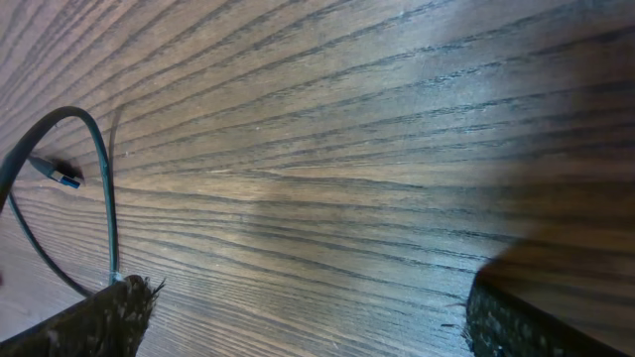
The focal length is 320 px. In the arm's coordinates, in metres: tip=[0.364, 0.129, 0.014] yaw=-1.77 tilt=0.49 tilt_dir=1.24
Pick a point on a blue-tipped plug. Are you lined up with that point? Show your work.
Blue-tipped plug: pixel (45, 167)
Going straight down, the gripper lands at: (347, 251)
Offset right in the image ≈ -0.218 m
Offset up in the image ≈ -0.005 m, after correcting for the viewing angle (in raw pixels, the point is above the landing spot)
Image right, in the arm's axes = (cos(yaw), sin(yaw)) = (cos(-1.77), sin(-1.77)) = (-0.198, -0.980)
Image up, in the arm's axes = (-sin(yaw), cos(yaw)) = (0.980, -0.198)
Move = offset right * image right + offset up * image up = -0.218 * (-0.198, -0.980) + (-0.005) * (0.980, -0.198) = (0.038, 0.215) m
Goal = tip + move = (0.364, 0.129) + (0.038, 0.215) = (0.402, 0.344) m
Distance to move = sqrt(0.038^2 + 0.215^2) = 0.218 m
Lined up (within 0.02 m)? 0.218 >= 0.02, so no
